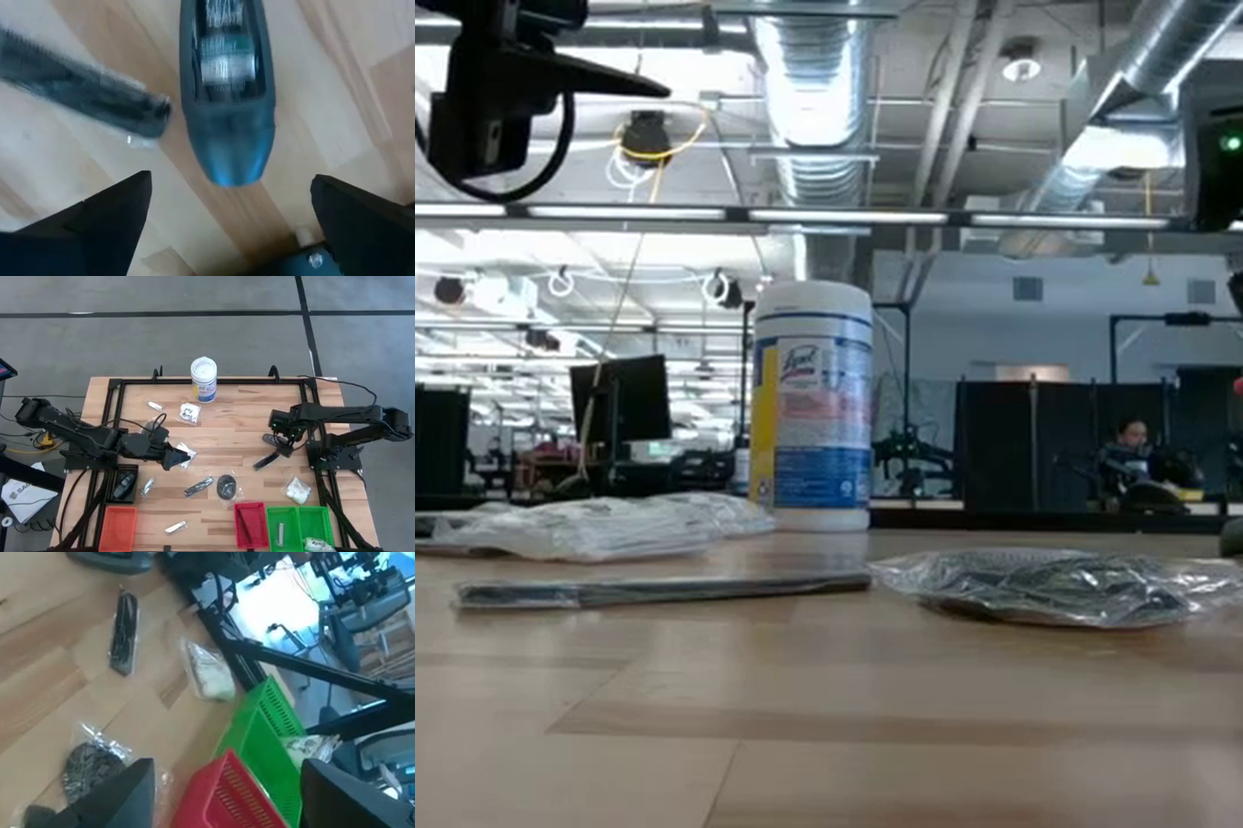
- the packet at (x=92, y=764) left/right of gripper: left
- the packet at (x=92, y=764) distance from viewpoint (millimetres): 349
